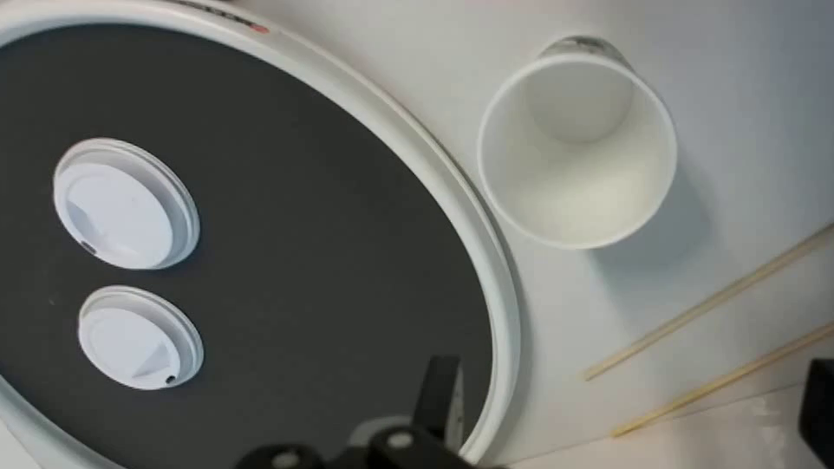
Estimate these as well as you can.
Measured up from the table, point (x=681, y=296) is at 0.0 centimetres.
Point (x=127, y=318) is 3.7 centimetres above the table.
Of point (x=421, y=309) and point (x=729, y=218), point (x=729, y=218) is lower.
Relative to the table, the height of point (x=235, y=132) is 2.3 centimetres.
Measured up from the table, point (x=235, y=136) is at 2.3 centimetres.
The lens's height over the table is 38.5 centimetres.
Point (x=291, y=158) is 2.3 centimetres above the table.
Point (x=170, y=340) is 3.6 centimetres above the table.
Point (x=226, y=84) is 2.3 centimetres above the table.
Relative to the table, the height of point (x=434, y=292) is 2.5 centimetres.
